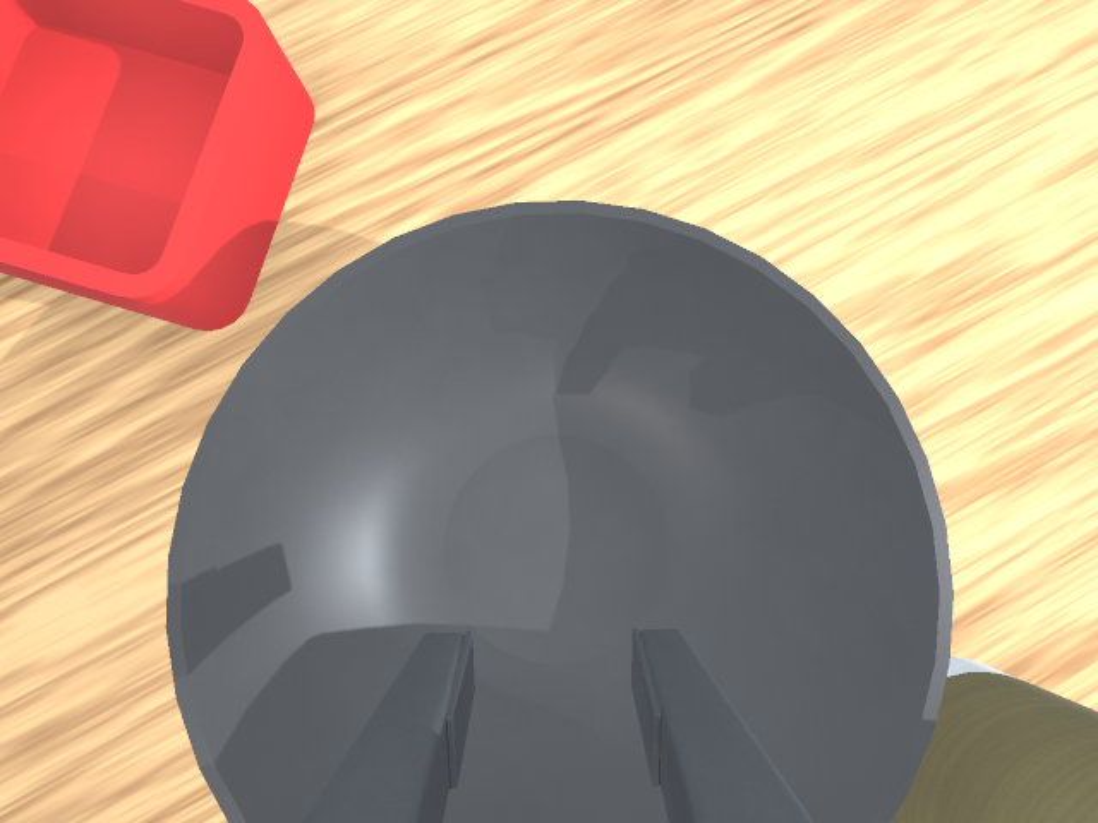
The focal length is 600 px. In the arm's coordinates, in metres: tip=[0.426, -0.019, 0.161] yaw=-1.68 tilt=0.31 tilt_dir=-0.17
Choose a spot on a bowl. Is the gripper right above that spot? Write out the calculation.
Bowl: at (558, 520)
Going straight down, the gripper lands at: (546, 582)
Offset right in the picture: about 0.003 m
Offset up in the picture: about 0.018 m
Picture right, in the arm's axes = (cos(yaw), sin(yaw)) = (cos(-1.68), sin(-1.68)) = (-0.109, -0.994)
Picture up, in the arm's axes = (-sin(yaw), cos(yaw)) = (0.994, -0.109)
Move = offset right * picture right + offset up * picture up = 0.003 * (-0.109, -0.994) + 0.018 * (0.994, -0.109) = (0.018, -0.005) m
New position = tip + move = (0.426, -0.019) + (0.018, -0.005) = (0.444, -0.024) m
Distance to move = sqrt(0.018^2 + (-0.005)^2) = 0.019 m
Lined up (within 0.02 m)? 0.019 < 0.02, so yes
